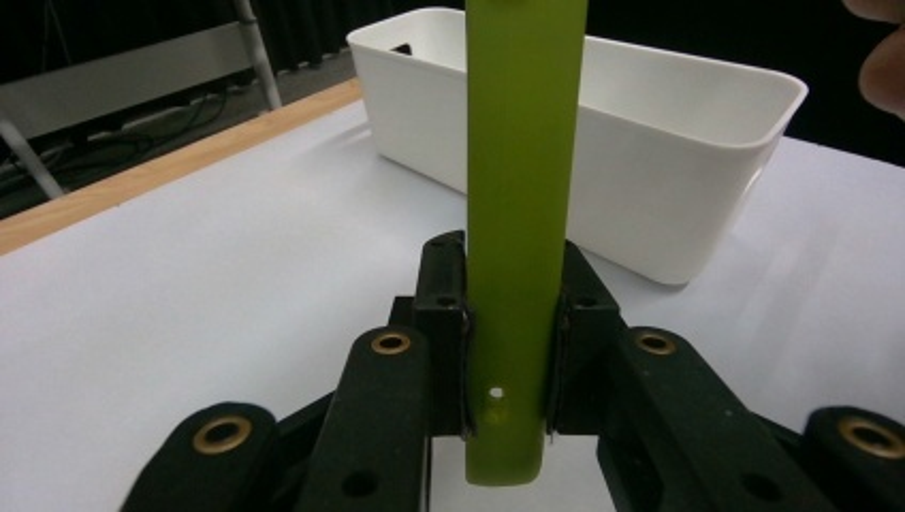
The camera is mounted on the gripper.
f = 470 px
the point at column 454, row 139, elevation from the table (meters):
0.05
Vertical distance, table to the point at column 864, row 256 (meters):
0.00
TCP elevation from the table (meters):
0.11
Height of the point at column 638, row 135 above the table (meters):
0.09
